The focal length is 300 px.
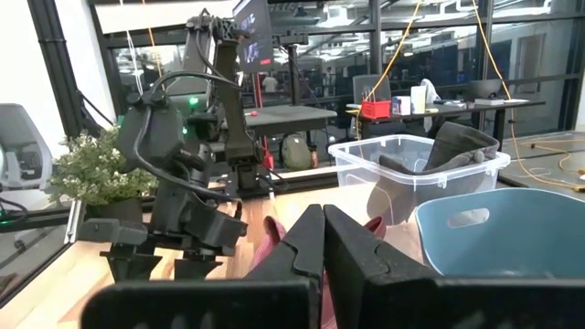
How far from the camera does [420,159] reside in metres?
0.603

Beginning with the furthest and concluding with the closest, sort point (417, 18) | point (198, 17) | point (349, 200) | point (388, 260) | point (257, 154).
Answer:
point (417, 18) → point (257, 154) → point (349, 200) → point (198, 17) → point (388, 260)

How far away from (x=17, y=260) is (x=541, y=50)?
5340 mm

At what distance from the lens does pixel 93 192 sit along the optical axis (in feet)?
1.738

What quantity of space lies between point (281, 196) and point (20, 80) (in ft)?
8.029

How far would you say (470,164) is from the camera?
1.331 ft

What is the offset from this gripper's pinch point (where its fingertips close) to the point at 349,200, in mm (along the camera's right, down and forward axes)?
(92, 53, 482)

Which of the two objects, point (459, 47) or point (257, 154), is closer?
point (257, 154)

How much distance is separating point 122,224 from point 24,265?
405 millimetres

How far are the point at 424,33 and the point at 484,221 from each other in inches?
154.49

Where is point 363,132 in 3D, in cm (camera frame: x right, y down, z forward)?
(53.5, -26.6, 242.6)

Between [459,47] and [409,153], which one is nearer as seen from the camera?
[409,153]

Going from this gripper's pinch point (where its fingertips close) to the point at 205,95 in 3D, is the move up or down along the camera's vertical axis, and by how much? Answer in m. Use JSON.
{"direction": "up", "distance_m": 0.113}

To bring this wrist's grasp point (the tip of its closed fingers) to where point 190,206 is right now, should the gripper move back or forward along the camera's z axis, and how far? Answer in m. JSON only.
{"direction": "forward", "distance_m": 0.225}

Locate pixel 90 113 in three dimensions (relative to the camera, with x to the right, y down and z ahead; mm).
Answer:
(-453, -111, 639)

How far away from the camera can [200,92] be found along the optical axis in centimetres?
40.8

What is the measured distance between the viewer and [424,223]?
0.351 meters

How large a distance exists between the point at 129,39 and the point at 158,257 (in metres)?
3.473

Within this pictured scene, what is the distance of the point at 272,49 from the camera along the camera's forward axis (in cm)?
109.5

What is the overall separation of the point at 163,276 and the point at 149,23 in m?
3.396

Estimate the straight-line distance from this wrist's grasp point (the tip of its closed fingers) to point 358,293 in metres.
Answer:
0.045

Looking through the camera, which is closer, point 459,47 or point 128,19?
point 128,19

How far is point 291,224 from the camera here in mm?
597

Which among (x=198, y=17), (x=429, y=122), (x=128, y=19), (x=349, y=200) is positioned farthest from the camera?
(x=128, y=19)

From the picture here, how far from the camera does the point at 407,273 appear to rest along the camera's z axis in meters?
0.059

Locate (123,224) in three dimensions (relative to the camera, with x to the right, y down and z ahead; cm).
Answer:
(-16.2, 5.6, 27.3)

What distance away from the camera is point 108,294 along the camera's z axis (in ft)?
0.112
